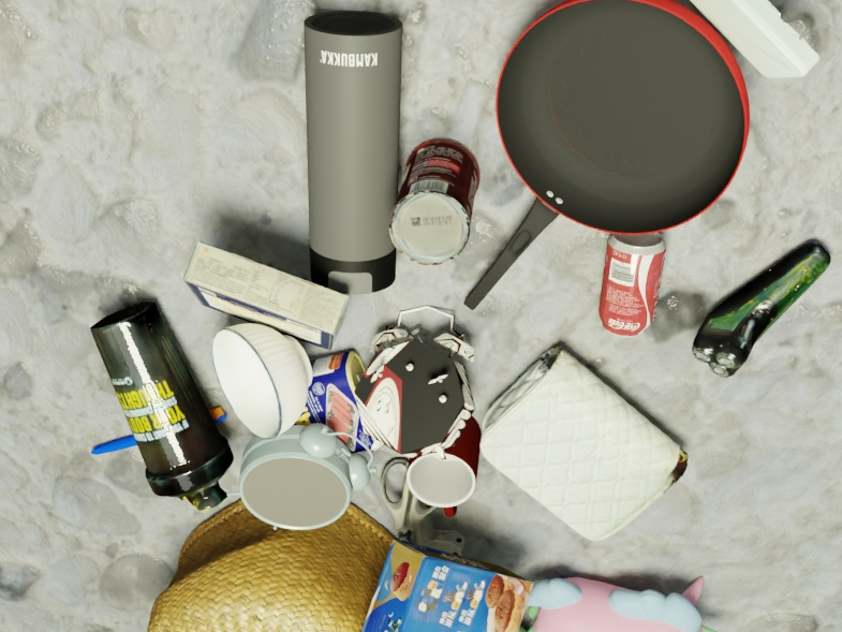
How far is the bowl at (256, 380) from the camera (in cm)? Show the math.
Opposite edges: (262, 324), (262, 438)
Real size parallel to the image plane: about 11.3 cm
Size in the image = 438 - 324 = 114 px
Focal length: about 980 px
Distance = focal length * real size / size in the image = 980 * 11.3 / 114 = 97.1 cm
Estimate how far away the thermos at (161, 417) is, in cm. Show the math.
Opposite edges: (112, 313), (211, 507)
Real size parallel to the image plane: about 23.3 cm
Size in the image = sqrt((211 - 112)^2 + (507 - 313)^2) = 218 px
Distance = focal length * real size / size in the image = 980 * 23.3 / 218 = 104.7 cm
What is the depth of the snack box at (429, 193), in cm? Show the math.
Opposite edges: (447, 139), (423, 264)
Real size parallel to the image plane: about 11.3 cm
Size in the image = sqrt((447 - 423)^2 + (264 - 139)^2) = 127 px
Distance = focal length * real size / size in the image = 980 * 11.3 / 127 = 87.2 cm
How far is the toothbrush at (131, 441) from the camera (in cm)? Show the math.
Opposite edges: (90, 450), (225, 412)
Real size parallel to the image plane: about 16.1 cm
Size in the image = sqrt((225 - 90)^2 + (450 - 412)^2) = 140 px
Distance = focal length * real size / size in the image = 980 * 16.1 / 140 = 112.7 cm
